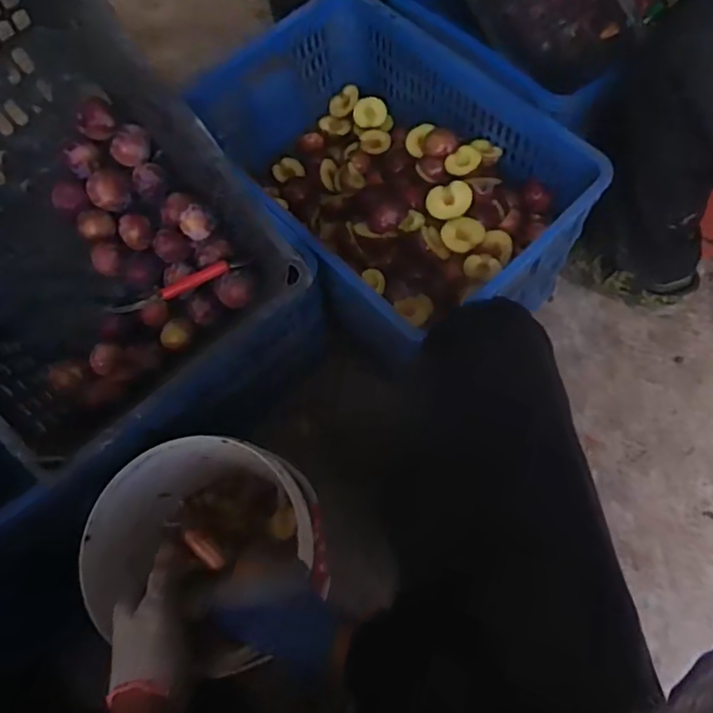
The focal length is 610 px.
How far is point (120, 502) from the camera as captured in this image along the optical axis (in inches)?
28.52

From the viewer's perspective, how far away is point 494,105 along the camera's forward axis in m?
0.88

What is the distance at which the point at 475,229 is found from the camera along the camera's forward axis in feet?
2.86

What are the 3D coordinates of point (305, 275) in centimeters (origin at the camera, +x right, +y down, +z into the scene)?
(-5.5, -8.7, 65.6)

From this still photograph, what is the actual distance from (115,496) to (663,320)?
0.90 m

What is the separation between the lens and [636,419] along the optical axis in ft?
3.24

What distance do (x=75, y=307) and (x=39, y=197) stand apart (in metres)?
0.15

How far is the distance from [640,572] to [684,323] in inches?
16.52

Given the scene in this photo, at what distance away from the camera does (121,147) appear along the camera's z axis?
789 millimetres

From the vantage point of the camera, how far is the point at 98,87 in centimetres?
82.4

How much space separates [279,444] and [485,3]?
2.550 ft

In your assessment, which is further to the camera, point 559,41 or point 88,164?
point 559,41

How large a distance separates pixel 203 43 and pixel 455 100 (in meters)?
0.69

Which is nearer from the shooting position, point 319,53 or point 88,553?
point 88,553

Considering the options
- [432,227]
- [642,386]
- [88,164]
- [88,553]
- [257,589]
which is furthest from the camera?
[642,386]

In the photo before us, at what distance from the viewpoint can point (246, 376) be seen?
0.84 meters

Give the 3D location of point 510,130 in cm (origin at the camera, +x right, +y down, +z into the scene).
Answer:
(22.1, -32.3, 88.0)

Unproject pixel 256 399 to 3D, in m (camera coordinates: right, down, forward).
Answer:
(-0.145, 0.062, 0.891)

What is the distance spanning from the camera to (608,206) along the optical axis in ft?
2.94

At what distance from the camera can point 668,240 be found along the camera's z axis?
2.952 ft

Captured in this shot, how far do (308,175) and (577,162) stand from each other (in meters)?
0.47

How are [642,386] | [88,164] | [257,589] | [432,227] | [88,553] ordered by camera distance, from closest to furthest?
[257,589]
[88,553]
[88,164]
[432,227]
[642,386]

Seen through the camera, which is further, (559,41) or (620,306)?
(620,306)
